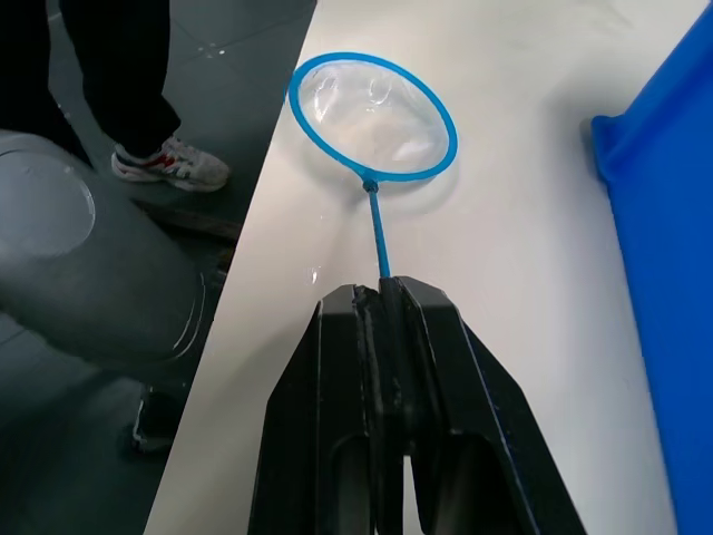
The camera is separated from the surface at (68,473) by 76.7 centimeters.
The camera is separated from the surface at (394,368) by 6.7 centimeters.
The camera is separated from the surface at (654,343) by 16.3 centimeters.
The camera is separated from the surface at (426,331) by 6.9 centimeters.
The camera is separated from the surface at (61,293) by 23.8 centimeters.
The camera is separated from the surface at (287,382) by 6.6 centimeters.
